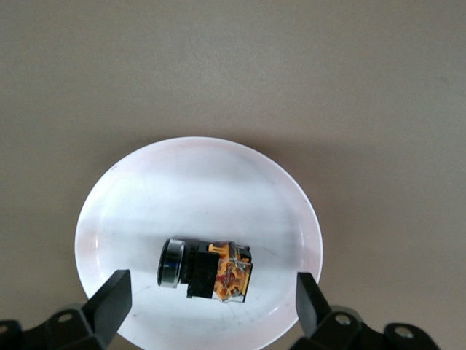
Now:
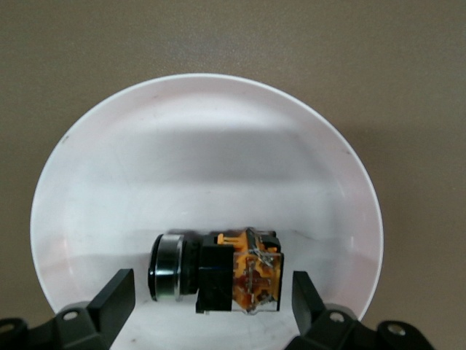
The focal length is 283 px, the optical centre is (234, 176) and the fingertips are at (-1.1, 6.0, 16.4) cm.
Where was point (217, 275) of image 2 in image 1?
[206, 273]
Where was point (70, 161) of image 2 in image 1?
[112, 181]
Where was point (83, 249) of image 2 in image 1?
[108, 242]
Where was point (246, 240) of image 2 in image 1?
[228, 250]
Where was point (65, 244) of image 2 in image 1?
[95, 238]
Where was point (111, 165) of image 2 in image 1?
[139, 185]
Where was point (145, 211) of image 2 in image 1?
[159, 221]
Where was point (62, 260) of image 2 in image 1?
[92, 249]
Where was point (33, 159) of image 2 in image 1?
[86, 178]
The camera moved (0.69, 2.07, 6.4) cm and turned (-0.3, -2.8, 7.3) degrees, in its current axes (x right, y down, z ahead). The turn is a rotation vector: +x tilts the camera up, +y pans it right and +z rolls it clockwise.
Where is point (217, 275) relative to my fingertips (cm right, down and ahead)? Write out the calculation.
Same point in image 1: (206, 273)
Lens distortion: small
Corrected for the turn = (206, 273) rotated by (0.3, 2.8, -7.3) degrees = (232, 273)
Shift in x = 232 − 217 = 15 px
Pixels from centre = 232 − 234 = -2 px
Depth = (focal length × move right − pixels from centre × move ahead) ÷ shift = (283 × 0.69 − (-2) × 6.4) ÷ 15 = (195.27 − (-12.8)) ÷ 15 = 208.07 ÷ 15 = 13.9 cm
Right of the camera = (x − centre x) × depth ÷ focal length = (217 − 234) × 13.9 ÷ 283 = -0.8 cm
Down from the camera = (y − centre y) × depth ÷ focal length = (275 − 176) × 13.9 ÷ 283 = 4.9 cm
From the fingertips = (right, down, depth) − fingertips = (-0.8, 4.9, 13.9) − (-1.1, 6.0, 16.4) = (0.3, -1.1, -2.5) cm
Between the fingers? maybe
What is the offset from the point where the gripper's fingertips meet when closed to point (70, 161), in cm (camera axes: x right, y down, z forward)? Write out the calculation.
Same point in image 1: (112, 181)
Lens distortion: small
Corrected for the turn = (112, 181) rotated by (0.3, 2.8, -7.3) degrees = (130, 194)
Shift in x = 130 − 70 = 60 px
Pixels from centre = 130 − 234 = -104 px
Depth = (focal length × move right − pixels from centre × move ahead) ÷ shift = (283 × 0.69 − (-104) × 6.4) ÷ 60 = (195.27 − (-665.6)) ÷ 60 = 860.87 ÷ 60 = 14.3 cm
Right of the camera = (x − centre x) × depth ÷ focal length = (70 − 234) × 14.3 ÷ 283 = -8.3 cm
Down from the camera = (y − centre y) × depth ÷ focal length = (161 − 176) × 14.3 ÷ 283 = -0.8 cm
From the fingertips = (right, down, depth) − fingertips = (-8.3, -0.8, 14.3) − (-1.1, 6.0, 16.4) = (-7.2, -6.8, -2.1) cm
Between the fingers? no
